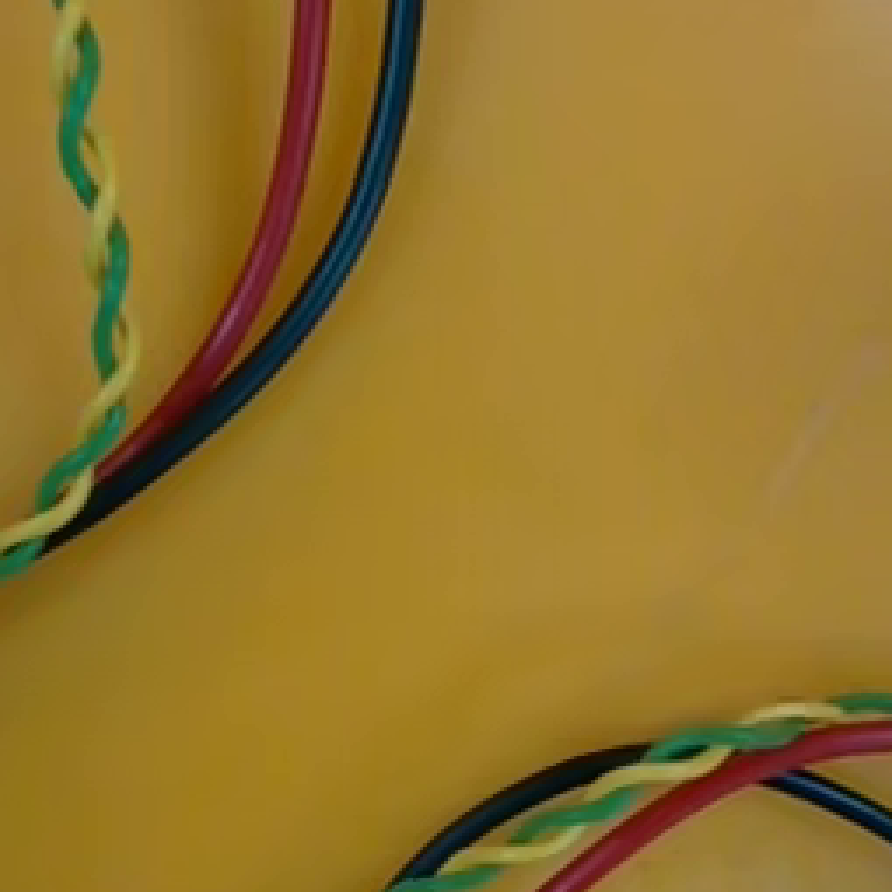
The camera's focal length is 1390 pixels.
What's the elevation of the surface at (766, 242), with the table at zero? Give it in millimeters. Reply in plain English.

It's 0 millimeters up.

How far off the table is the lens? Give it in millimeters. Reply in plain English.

It's 84 millimeters up.

